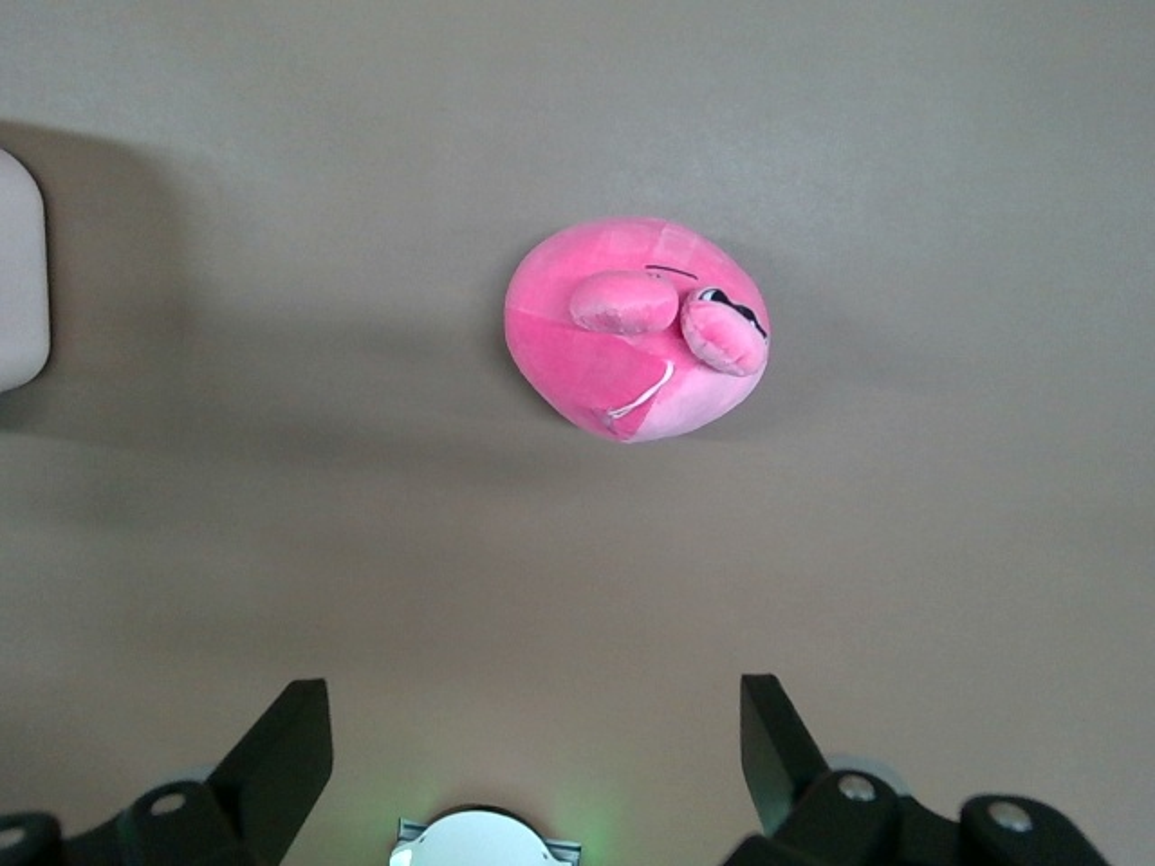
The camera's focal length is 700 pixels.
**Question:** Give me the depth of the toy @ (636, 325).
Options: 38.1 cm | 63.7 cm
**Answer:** 38.1 cm

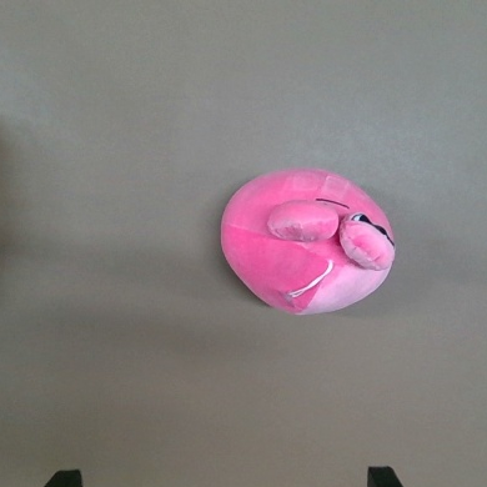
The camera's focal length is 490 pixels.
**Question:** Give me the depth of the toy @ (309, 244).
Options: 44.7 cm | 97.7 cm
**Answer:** 44.7 cm

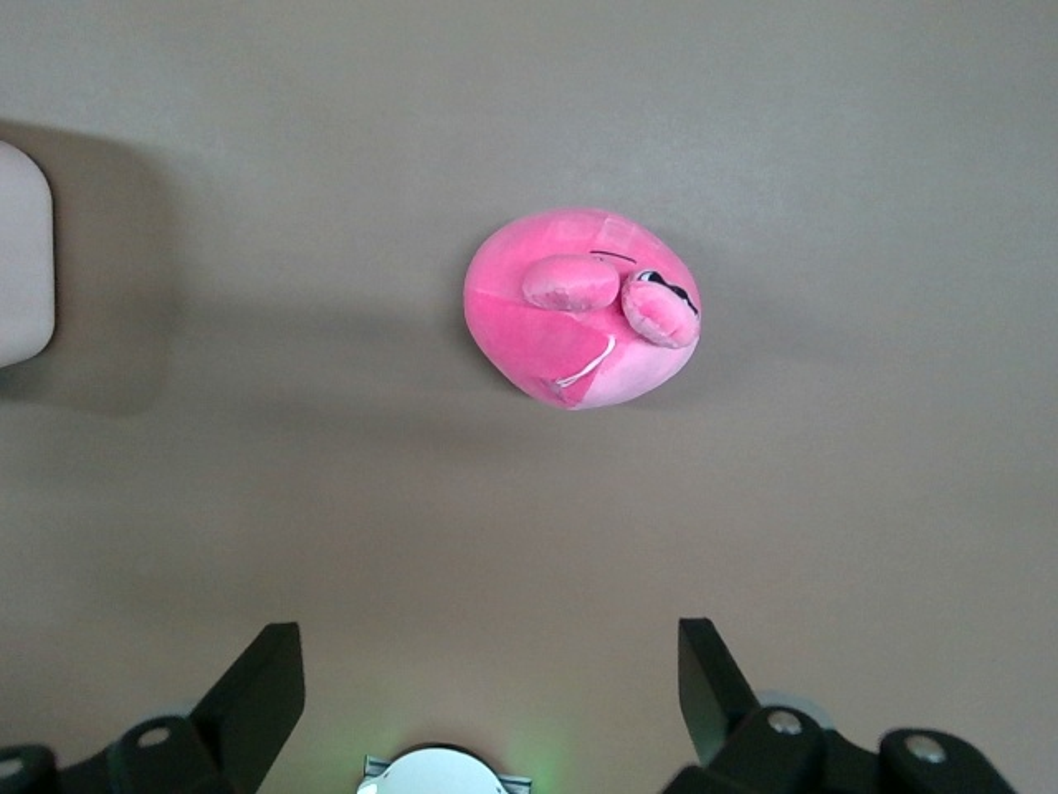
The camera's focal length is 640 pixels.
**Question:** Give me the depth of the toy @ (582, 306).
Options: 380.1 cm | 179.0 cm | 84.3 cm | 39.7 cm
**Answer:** 39.7 cm

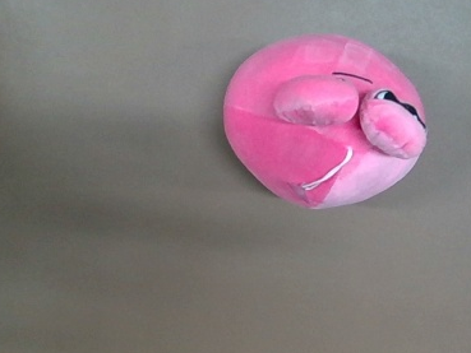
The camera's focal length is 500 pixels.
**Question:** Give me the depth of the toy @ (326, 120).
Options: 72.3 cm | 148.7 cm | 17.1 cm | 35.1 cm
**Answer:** 35.1 cm

